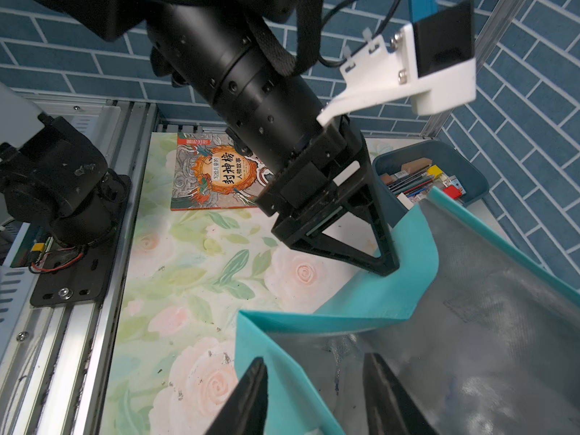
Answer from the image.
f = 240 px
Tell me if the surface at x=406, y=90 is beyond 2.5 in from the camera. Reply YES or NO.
YES.
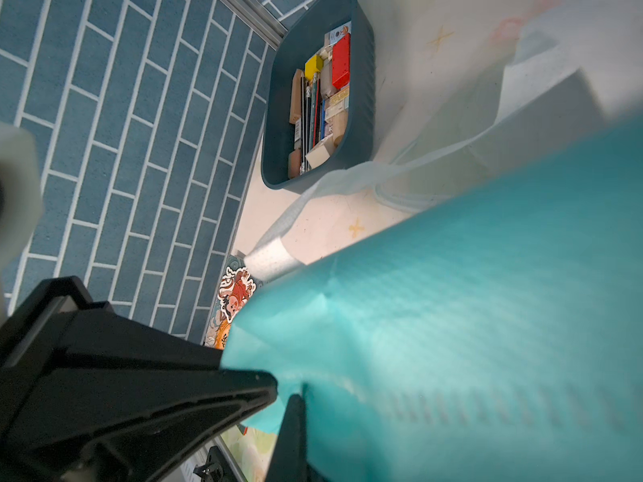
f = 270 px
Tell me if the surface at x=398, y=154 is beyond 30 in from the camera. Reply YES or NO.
NO.
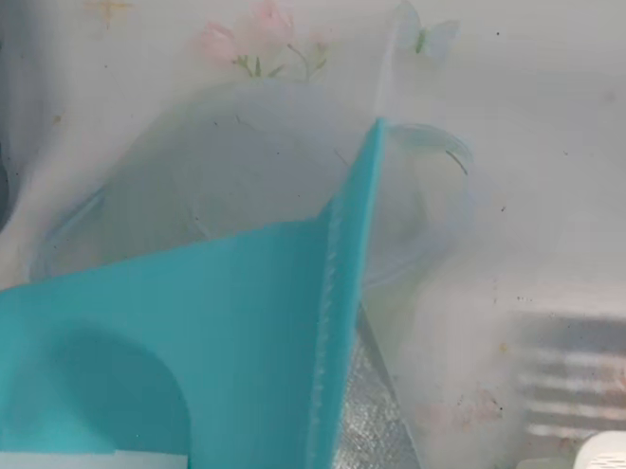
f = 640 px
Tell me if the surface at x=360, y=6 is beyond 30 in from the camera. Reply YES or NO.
NO.
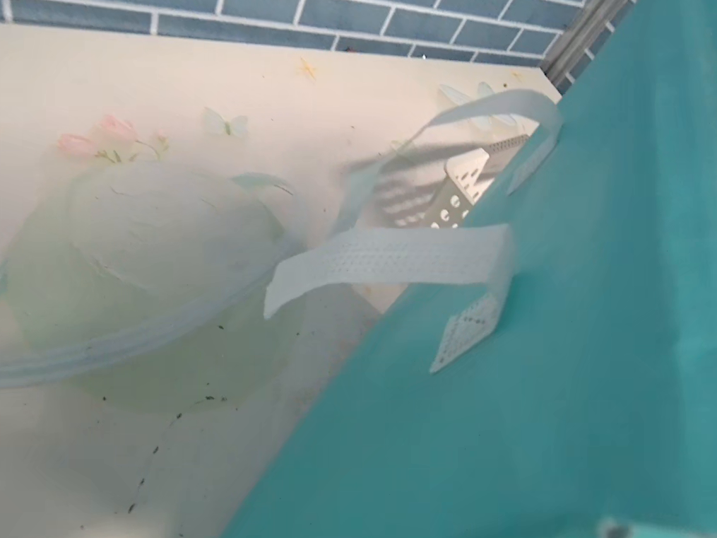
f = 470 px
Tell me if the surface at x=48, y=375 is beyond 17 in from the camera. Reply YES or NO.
NO.
